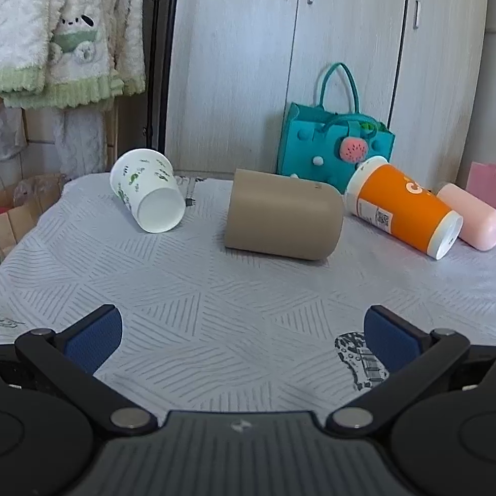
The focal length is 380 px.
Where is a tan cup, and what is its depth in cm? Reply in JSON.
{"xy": [283, 221], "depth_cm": 33.3}
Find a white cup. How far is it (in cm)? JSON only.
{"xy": [148, 196], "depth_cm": 35.6}
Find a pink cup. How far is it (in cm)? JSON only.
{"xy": [470, 222], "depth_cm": 43.4}
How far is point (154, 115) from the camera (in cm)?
117.6
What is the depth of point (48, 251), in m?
0.32
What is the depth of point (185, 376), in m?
0.21
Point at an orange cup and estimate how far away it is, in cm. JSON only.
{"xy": [404, 214], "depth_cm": 40.6}
